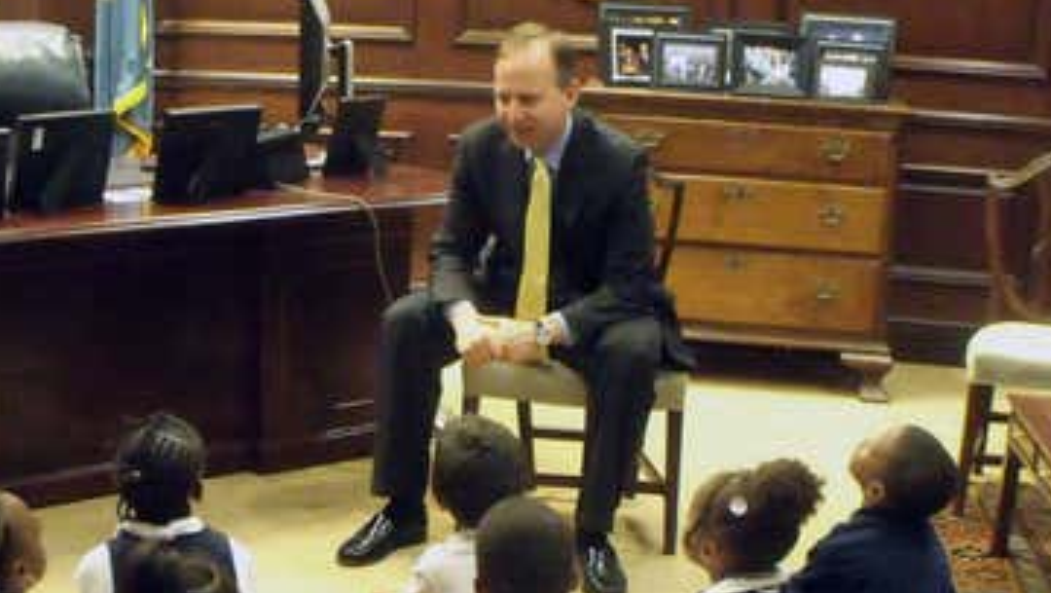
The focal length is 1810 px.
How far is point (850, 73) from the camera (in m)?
5.879
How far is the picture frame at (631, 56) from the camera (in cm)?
599.2
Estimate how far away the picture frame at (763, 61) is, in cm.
592.6
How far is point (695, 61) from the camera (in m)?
5.941
